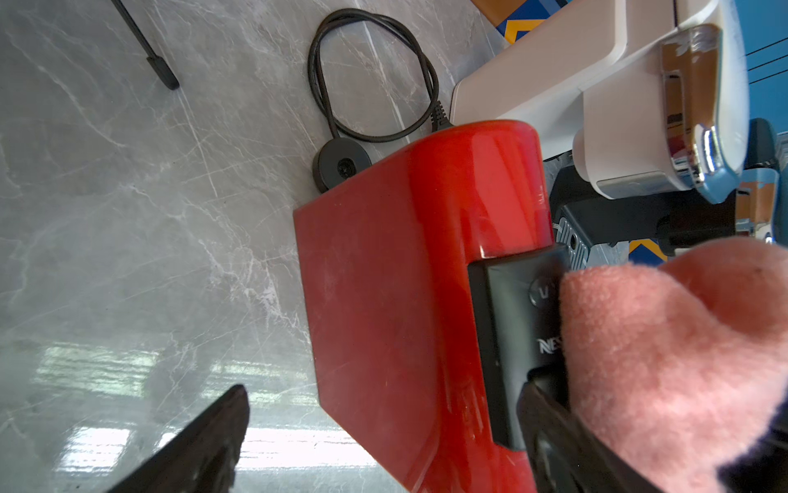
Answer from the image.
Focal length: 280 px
How much should the hand move up or down, in its own frame, to line up with the pink cloth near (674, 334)? Use centimeters. No need to be exact. 2 cm up
the move, not forward, that aims the claw at the glossy red appliance? Use centimeters. No need to be exact. 3 cm to the right; 5 cm up
What's the horizontal offset of the pink cloth from the tool tip in this view? Use centimeters. No need to be exact. 9 cm to the right
